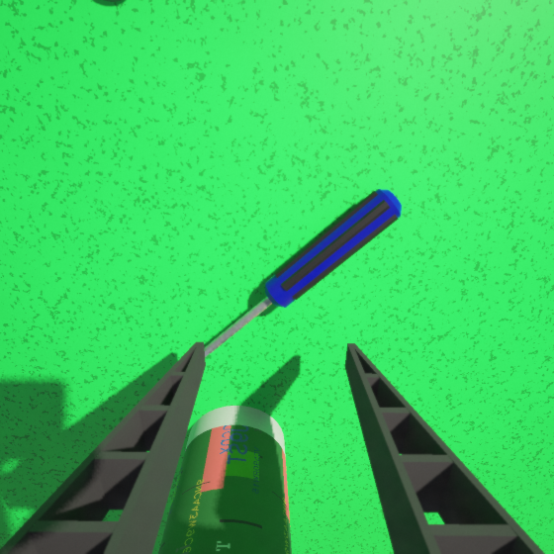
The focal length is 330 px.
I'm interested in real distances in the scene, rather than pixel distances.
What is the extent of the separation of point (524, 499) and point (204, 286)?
0.281 metres

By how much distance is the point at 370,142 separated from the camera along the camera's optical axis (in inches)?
5.78

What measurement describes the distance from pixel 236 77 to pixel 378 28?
6.0 cm

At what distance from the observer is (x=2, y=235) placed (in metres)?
0.157

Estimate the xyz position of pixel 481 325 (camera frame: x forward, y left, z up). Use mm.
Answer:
(185, -115, -28)

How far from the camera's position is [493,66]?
0.137m

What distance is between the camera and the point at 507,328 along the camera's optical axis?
0.186 meters

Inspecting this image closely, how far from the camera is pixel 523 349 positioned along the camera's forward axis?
0.630ft

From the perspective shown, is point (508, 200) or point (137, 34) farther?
point (508, 200)

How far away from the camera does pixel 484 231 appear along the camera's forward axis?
164 mm

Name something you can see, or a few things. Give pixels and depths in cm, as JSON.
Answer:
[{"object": "screwdriver", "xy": [323, 256], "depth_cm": 14.8}]

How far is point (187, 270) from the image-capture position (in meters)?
0.166

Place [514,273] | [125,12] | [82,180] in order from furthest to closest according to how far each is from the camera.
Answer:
[514,273] → [82,180] → [125,12]

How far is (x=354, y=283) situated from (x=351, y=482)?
15.1 centimetres

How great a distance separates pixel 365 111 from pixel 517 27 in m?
0.066

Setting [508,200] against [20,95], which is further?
[508,200]

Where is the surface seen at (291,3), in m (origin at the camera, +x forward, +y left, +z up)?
(0.127, -0.006, 0.106)

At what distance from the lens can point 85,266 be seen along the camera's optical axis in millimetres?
164
